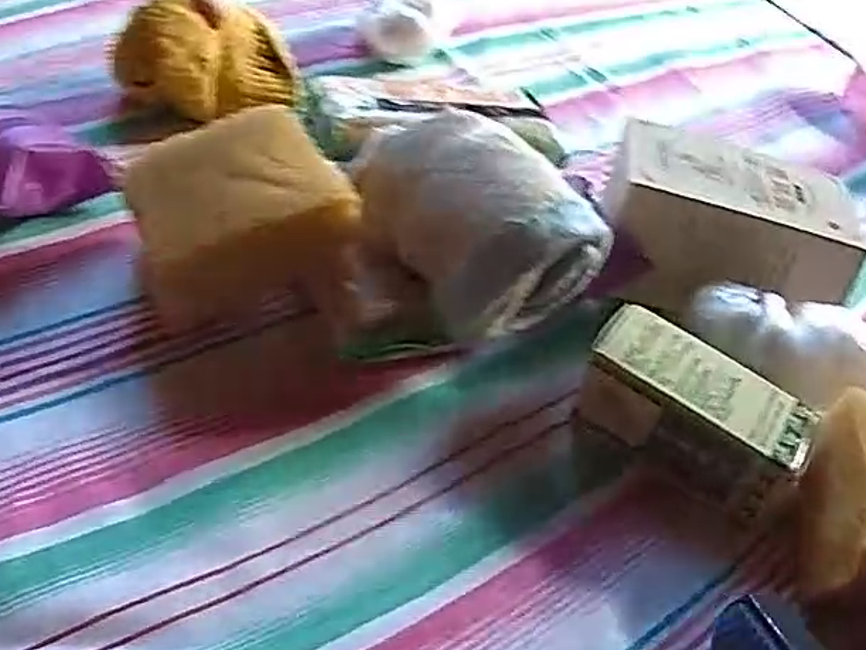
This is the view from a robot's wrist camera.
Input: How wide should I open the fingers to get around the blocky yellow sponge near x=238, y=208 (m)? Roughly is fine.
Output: approximately 0.06m
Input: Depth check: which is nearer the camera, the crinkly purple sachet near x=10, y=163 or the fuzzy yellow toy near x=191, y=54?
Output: the crinkly purple sachet
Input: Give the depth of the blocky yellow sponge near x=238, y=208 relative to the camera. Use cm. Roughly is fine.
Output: approximately 24cm
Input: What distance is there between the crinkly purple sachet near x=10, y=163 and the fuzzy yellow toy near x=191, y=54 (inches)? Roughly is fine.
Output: approximately 4in
